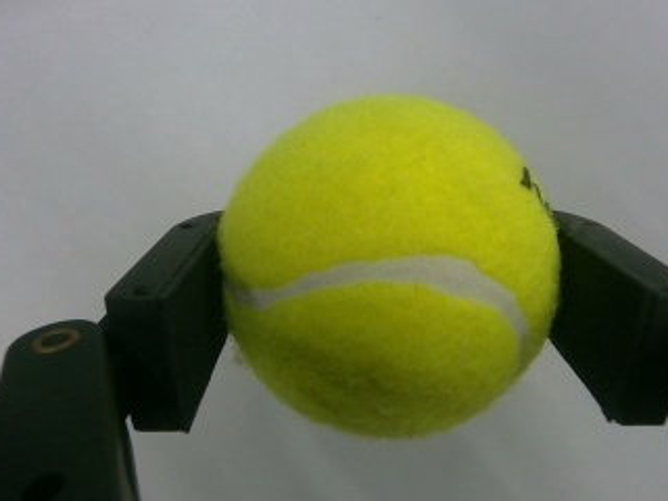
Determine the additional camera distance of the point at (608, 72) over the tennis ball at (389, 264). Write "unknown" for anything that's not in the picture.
The difference in camera distance, the point at (608, 72) minus the tennis ball at (389, 264), is 9.8 cm.

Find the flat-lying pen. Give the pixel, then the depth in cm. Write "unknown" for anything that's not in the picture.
unknown

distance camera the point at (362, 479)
The camera is separated from the point at (362, 479) by 15.7 cm.

